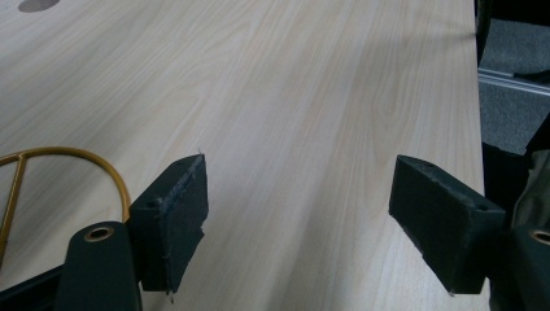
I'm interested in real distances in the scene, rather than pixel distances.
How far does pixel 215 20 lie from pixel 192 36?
0.128 ft

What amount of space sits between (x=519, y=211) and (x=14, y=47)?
56.4 cm

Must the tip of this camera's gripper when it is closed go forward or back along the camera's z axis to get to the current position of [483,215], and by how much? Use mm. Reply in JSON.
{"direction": "back", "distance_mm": 48}

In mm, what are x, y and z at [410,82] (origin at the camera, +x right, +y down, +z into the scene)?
(122, -67, 253)

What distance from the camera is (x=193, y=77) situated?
0.265 meters

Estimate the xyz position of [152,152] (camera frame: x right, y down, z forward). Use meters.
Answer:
(-0.095, -0.003, 0.217)

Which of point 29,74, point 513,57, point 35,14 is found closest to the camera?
point 29,74

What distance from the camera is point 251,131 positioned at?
226 millimetres

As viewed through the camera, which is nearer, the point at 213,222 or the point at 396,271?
the point at 396,271

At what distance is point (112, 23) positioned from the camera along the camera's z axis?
1.062 feet

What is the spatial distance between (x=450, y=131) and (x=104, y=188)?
264 millimetres

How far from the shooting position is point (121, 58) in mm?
285

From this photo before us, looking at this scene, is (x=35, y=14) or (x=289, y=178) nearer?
(x=289, y=178)

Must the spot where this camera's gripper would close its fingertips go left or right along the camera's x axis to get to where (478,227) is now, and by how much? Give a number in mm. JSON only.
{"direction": "right", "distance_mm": 39}

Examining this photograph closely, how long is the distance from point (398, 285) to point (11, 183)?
272 millimetres

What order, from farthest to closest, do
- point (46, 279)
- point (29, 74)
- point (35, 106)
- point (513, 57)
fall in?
point (513, 57) → point (29, 74) → point (35, 106) → point (46, 279)

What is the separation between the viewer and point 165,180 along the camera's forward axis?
3.18 inches

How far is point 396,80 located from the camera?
0.255m

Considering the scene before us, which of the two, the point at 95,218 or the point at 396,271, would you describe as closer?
the point at 396,271

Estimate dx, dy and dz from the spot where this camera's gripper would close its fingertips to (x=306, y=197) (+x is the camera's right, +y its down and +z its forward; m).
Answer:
(0.012, 0.021, 0.078)

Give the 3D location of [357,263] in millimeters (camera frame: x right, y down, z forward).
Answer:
(48, 64, 166)

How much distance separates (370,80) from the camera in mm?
256

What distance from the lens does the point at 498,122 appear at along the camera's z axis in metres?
1.097

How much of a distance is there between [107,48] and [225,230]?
24.7 centimetres

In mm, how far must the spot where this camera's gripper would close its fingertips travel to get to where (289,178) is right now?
87

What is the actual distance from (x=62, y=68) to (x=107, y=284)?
311 mm

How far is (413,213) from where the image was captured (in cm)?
8.8
